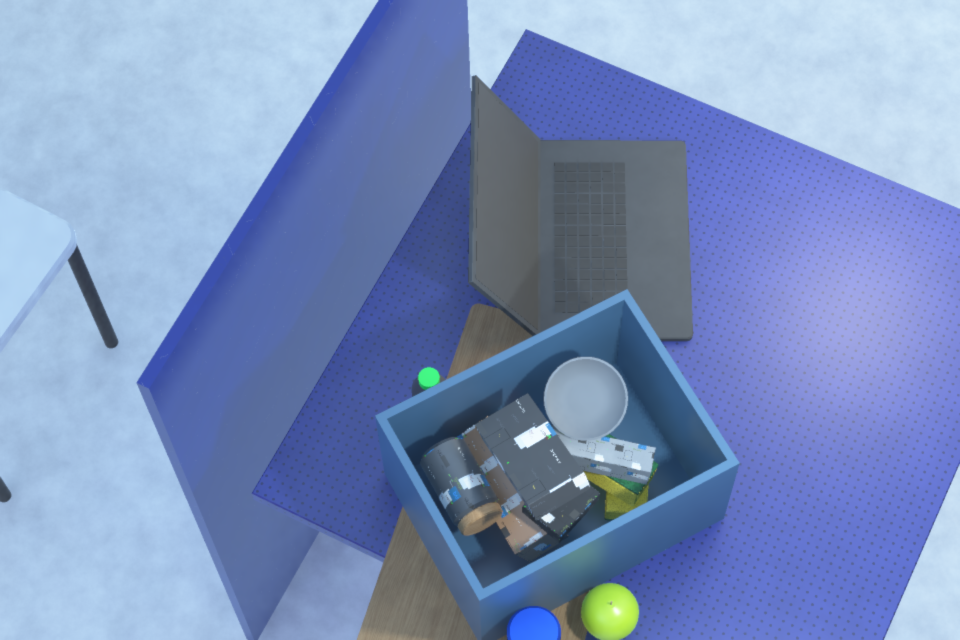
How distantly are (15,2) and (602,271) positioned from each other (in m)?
1.937

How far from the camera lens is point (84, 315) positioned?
4.041m

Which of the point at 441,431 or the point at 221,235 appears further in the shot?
the point at 221,235

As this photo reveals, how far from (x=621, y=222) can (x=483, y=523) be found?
0.570m

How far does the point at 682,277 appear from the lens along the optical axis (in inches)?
118.47

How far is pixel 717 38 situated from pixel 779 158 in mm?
1251

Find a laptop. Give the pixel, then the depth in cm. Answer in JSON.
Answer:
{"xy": [576, 222], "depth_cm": 305.2}

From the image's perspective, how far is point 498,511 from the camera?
274.0 cm

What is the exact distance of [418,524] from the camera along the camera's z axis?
2797 millimetres

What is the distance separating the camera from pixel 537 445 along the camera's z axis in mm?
2678

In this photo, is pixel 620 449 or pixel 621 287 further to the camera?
pixel 621 287

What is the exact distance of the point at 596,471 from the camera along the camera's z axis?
2779 millimetres

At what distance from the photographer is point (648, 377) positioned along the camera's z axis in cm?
283.3

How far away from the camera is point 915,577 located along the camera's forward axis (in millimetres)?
3772

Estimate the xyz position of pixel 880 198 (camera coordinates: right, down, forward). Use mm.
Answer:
(627, -190, 3078)

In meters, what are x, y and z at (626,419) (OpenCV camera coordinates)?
(0.218, 0.148, 2.919)

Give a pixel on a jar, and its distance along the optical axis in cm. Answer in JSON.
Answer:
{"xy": [461, 485], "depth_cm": 273.6}

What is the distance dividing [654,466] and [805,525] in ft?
0.795

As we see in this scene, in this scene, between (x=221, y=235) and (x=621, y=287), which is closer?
(x=621, y=287)
